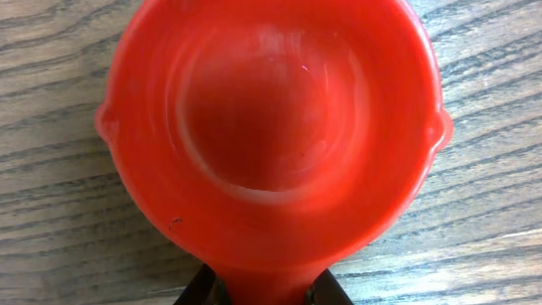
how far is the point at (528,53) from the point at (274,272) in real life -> They're about 0.092 m apart.
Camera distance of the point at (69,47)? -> I'd say 0.091 m.
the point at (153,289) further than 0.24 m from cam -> no
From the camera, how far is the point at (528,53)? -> 0.090 m or so.
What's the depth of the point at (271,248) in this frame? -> Looks like 0.082 m.
